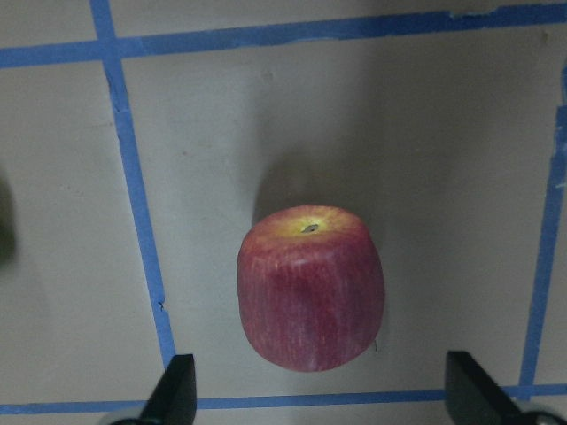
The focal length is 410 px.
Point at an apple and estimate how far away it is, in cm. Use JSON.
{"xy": [312, 279], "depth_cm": 18.1}
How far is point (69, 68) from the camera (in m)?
0.215
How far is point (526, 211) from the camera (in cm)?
23.7
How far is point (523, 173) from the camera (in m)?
0.229
